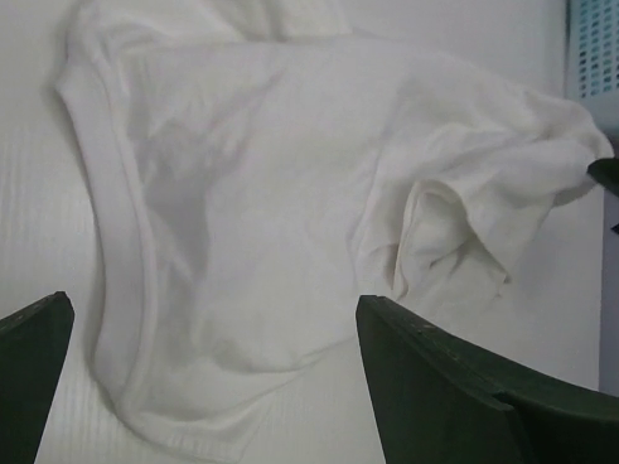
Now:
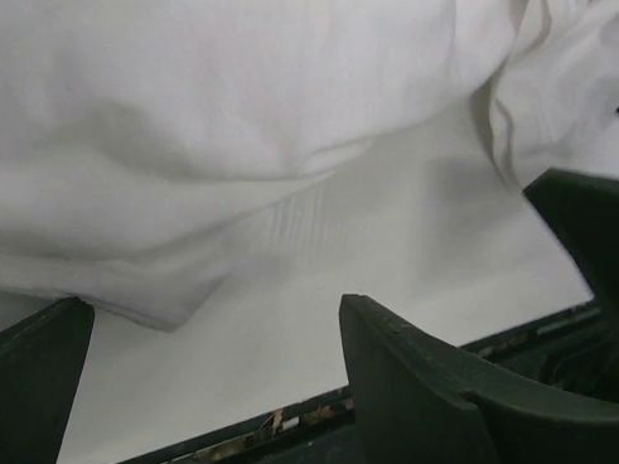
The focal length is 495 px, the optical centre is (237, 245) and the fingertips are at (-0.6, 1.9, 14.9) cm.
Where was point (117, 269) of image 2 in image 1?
[202, 427]
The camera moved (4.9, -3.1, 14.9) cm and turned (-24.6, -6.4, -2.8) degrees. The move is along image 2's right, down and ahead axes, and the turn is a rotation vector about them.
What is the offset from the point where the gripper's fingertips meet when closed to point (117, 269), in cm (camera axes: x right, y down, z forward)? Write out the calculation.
In image 1: (202, 427)
Lens distortion: small
Without the rotation = (202, 427) rotated by (24.6, 6.4, 2.8) degrees = (255, 206)
Disparity in x = 255 - 117 = 138 px
Pixels from centre = 255 - 237 = 18 px
Depth = (focal length * move right - pixels from centre * move ahead) / disparity = (495 * 4.9 - 18 * 14.9) / 138 = (2425.5 - 268.2) / 138 = 2157.3 / 138 = 15.6 cm
Right of the camera = (x - centre x) * depth / focal length = (117 - 237) * 15.6 / 495 = -3.8 cm
Down from the camera = (y - centre y) * depth / focal length = (269 - 245) * 15.6 / 495 = 0.8 cm
From the fingertips = (right, down, depth) - fingertips = (-3.8, 0.8, 15.6) - (-0.6, 1.9, 14.9) = (-3.2, -1.1, 0.7) cm
Between the fingers? maybe
